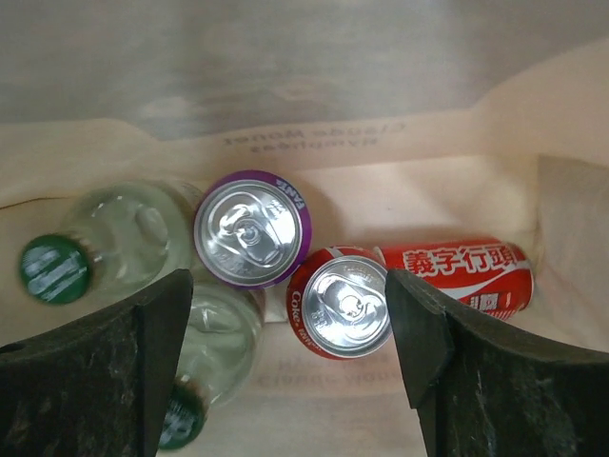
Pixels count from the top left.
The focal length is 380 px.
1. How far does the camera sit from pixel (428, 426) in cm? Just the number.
10.4
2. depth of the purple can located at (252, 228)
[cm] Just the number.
18.5
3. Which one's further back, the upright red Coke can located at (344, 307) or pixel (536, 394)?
upright red Coke can located at (344, 307)
